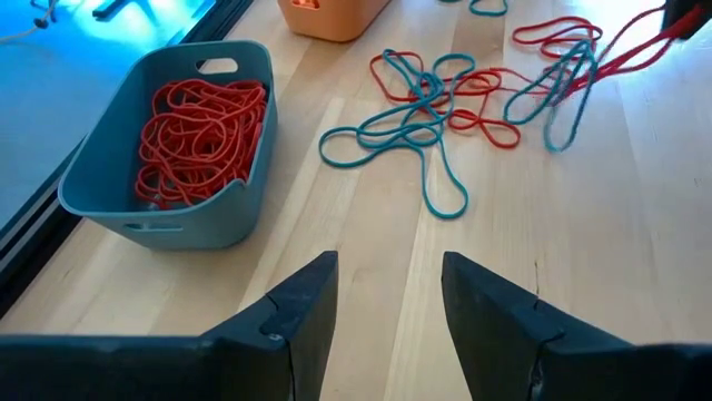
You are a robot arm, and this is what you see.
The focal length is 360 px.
the slate blue basket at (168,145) offset left or right of the gripper: Left: 15 cm.
the slate blue basket distance along gripper axis: 16 cm.
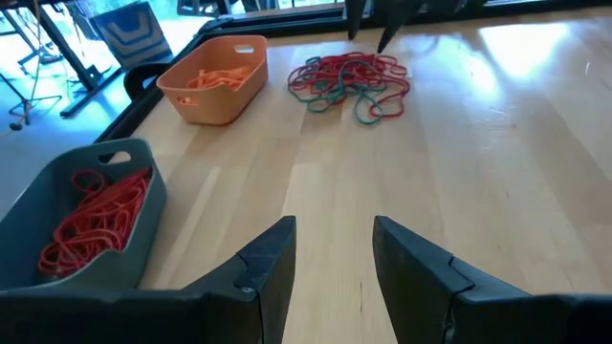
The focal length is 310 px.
the slate-blue plastic basket at (143,206) offset left or right of the gripper: Left: 15 cm.
the slate-blue plastic basket at (143,206) distance along gripper axis: 14 cm.
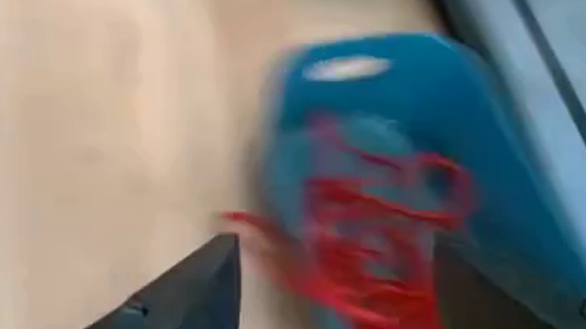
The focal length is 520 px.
the slate blue basket at (414,210) offset left or right of the gripper: Right: 6 cm.
the slate blue basket at (414,210) distance along gripper axis: 14 cm.
